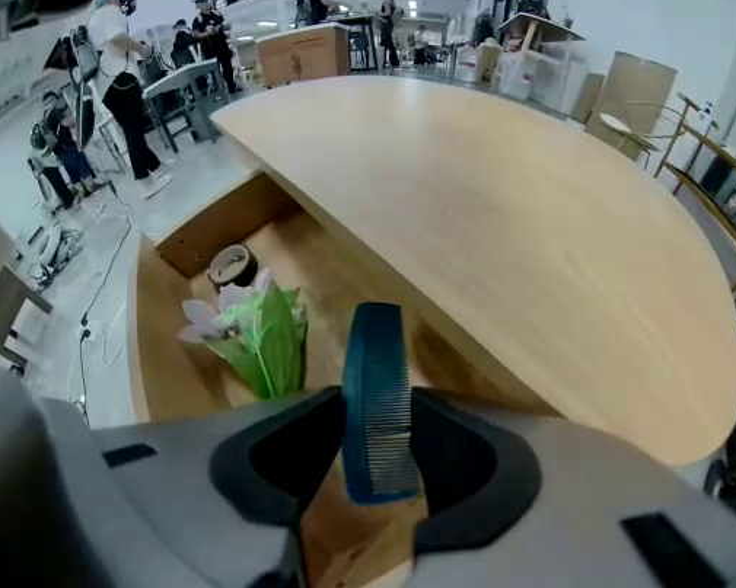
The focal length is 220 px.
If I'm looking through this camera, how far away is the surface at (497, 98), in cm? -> 31 centimeters
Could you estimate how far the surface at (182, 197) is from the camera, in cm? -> 104 centimeters
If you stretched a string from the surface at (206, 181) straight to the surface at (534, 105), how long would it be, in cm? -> 267 centimeters
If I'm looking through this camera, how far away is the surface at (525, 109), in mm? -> 262 millimeters
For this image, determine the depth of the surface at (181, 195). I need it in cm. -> 105 centimeters
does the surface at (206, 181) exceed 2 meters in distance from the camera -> no
